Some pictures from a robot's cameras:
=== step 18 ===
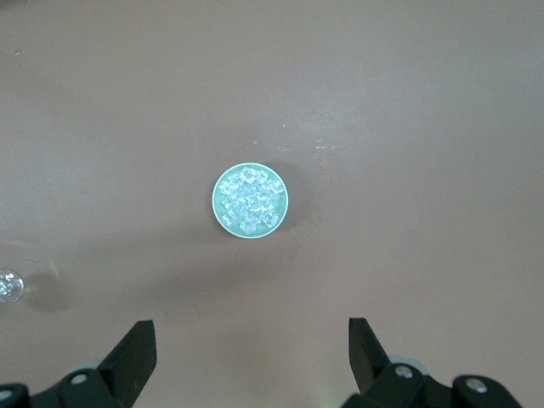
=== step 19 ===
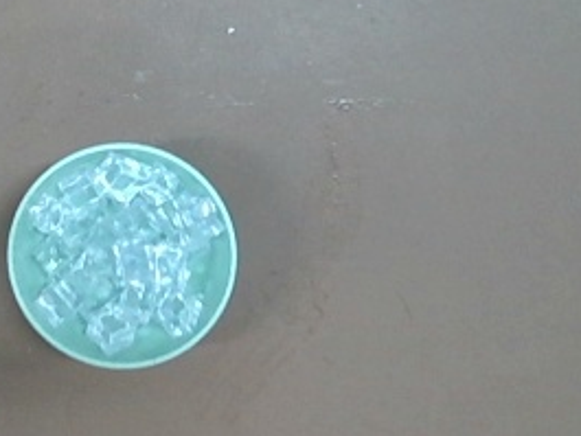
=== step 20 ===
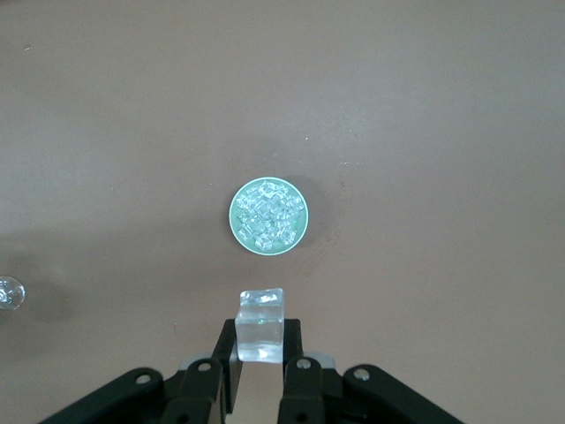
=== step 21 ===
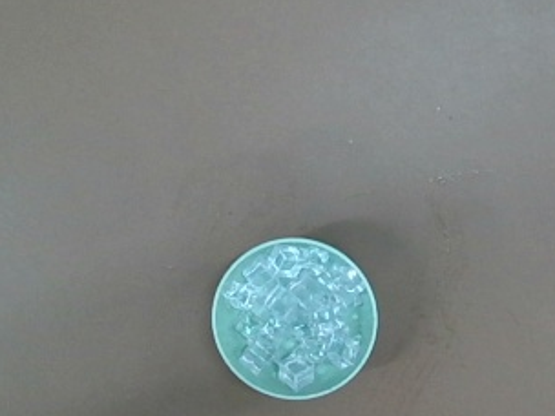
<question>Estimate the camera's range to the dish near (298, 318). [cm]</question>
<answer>58.5</answer>
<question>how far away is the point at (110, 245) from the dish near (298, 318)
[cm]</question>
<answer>18.1</answer>
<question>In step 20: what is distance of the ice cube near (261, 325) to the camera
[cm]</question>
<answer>14.3</answer>
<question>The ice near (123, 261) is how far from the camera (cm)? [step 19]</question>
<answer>50.1</answer>
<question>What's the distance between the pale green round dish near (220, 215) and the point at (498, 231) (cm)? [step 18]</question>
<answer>53.0</answer>
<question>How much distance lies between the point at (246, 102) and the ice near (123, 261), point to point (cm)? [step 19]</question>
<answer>12.7</answer>
